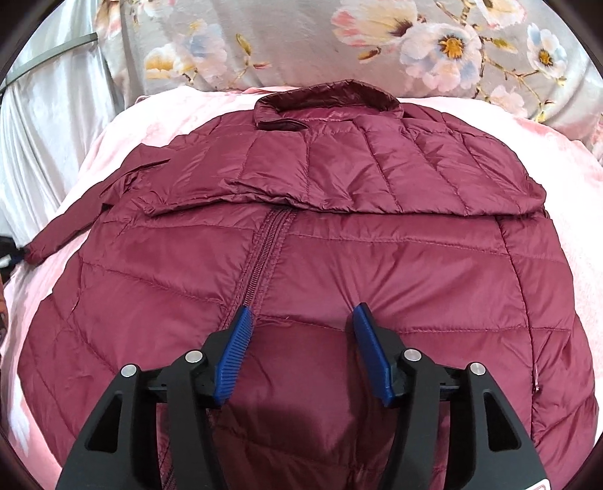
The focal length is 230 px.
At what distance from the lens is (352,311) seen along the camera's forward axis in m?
0.105

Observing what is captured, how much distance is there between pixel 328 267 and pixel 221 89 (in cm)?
65.9

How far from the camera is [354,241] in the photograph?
14.0 centimetres

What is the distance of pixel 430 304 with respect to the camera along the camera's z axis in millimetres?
102

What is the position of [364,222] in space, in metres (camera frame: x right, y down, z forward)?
(0.041, -0.020, 0.151)

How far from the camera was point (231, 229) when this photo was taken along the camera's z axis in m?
0.159

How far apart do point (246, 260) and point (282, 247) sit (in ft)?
0.077

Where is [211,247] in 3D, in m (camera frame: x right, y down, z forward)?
(-0.061, -0.004, 0.148)

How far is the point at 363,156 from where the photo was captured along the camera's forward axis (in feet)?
0.666

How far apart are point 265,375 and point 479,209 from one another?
18.6 cm

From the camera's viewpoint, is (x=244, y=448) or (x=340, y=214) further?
(x=340, y=214)

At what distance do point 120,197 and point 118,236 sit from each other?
0.296 ft

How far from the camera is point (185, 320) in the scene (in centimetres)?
11.1

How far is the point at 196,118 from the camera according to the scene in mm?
418

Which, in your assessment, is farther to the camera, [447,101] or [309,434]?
[447,101]

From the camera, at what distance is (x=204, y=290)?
12.5 centimetres

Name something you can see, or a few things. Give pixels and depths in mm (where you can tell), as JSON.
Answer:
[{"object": "zipper", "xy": [264, 249], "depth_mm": 144}, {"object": "pink blanket", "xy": [151, 124], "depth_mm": 376}, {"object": "floral grey sheet", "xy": [302, 42]}, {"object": "maroon quilted puffer jacket", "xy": [339, 264], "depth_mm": 128}]

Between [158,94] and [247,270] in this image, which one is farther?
[158,94]
